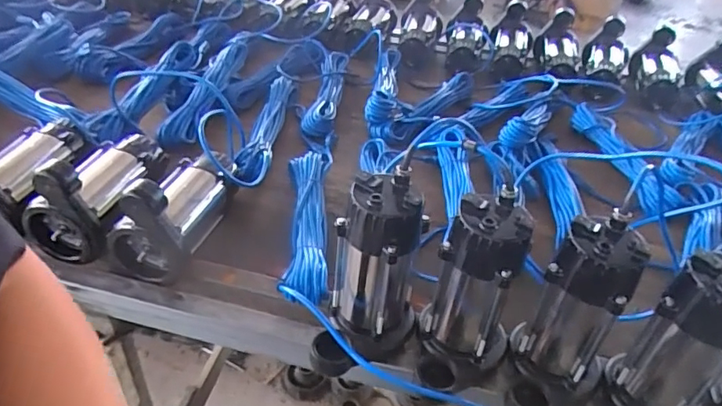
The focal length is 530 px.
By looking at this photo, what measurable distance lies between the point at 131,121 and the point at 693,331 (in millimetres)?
941

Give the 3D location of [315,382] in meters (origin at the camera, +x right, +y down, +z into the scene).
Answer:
(-0.124, 0.495, 1.464)

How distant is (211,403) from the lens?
1.405 meters

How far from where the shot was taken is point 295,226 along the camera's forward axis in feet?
2.784

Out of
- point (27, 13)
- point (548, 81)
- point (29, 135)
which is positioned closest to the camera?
point (29, 135)

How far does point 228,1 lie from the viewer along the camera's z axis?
1376mm

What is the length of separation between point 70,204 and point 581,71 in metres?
1.153

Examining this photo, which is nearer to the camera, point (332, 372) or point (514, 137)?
point (332, 372)

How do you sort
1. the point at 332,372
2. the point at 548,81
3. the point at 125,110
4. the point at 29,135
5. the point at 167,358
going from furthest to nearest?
the point at 167,358 → the point at 548,81 → the point at 125,110 → the point at 29,135 → the point at 332,372

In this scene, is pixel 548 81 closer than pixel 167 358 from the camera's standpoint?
Yes

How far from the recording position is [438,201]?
0.967 metres

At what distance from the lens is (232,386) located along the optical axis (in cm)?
146.3

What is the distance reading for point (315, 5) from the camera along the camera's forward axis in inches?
54.90

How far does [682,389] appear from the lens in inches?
24.36

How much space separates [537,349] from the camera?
2.194 ft

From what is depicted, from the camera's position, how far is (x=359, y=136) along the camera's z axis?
1144 mm

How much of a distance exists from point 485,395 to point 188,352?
1123 mm

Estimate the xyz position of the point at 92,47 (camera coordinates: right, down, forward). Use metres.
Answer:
(-0.583, -0.338, 1.156)

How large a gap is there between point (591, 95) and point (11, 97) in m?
1.268

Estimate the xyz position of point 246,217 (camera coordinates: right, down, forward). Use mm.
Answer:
(-205, 26, 950)

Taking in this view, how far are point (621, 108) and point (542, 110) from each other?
0.764ft

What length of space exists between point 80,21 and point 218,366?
3.151ft

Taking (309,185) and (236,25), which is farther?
(236,25)
